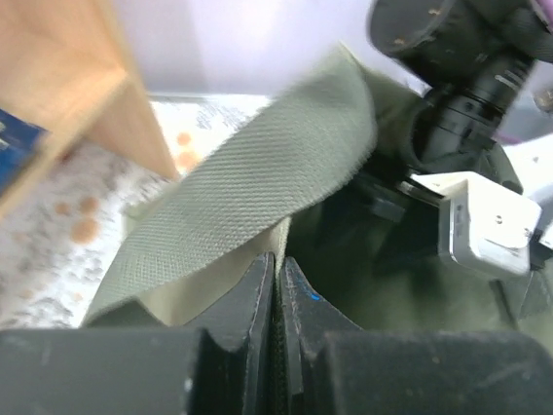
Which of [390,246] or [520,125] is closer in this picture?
[390,246]

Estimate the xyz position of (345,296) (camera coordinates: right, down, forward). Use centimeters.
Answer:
(6.1, 7.9, 33.7)

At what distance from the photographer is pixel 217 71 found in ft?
2.172

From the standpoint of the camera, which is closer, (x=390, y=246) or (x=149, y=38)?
(x=390, y=246)

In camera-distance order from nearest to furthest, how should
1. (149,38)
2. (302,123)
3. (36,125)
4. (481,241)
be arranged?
(302,123) → (481,241) → (36,125) → (149,38)

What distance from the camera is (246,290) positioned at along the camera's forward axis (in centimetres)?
10.2

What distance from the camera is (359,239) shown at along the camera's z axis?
13.06 inches

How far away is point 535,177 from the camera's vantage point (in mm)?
389

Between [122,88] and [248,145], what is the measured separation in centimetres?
31.8

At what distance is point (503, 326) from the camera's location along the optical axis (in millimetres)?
286

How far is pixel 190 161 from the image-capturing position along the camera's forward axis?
599 millimetres

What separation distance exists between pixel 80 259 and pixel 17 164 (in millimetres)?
239

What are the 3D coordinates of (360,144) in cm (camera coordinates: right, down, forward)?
(3.1, -2.3, 14.0)

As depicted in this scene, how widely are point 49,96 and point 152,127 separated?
12.4 cm

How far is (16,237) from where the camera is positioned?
0.534 metres

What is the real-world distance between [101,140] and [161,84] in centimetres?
17.2

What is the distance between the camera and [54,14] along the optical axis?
37.3cm

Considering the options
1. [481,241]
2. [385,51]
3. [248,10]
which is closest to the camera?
[481,241]

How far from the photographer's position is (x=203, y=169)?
153 mm

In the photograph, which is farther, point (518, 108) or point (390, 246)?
point (518, 108)

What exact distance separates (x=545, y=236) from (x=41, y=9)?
18.09 inches

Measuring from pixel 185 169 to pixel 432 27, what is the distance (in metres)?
0.452

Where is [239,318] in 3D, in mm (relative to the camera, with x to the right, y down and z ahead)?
(-8, 25, 84)
